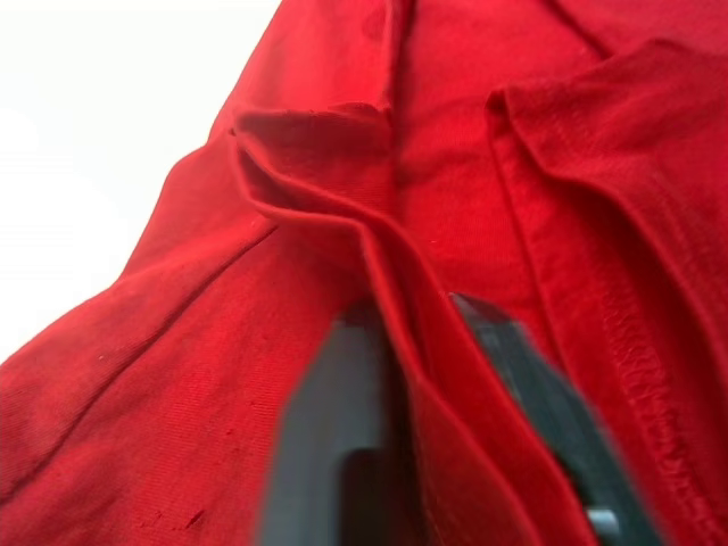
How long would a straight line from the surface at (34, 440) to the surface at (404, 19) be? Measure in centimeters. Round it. Approximately 18 cm
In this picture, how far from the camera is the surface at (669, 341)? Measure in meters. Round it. Approximately 0.08 m
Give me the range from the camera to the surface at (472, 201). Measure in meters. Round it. Approximately 0.11 m
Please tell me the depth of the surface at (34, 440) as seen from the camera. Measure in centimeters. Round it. Approximately 9 cm
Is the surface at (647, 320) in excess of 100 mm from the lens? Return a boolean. False
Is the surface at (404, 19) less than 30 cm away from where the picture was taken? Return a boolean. True
